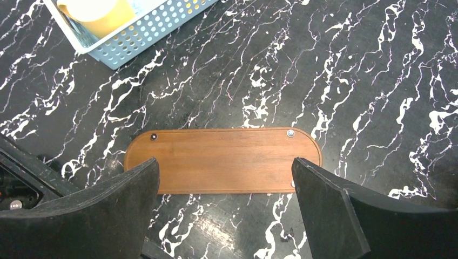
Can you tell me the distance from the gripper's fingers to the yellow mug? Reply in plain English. From the fingertips, the distance to the yellow mug comes to 0.319 m.
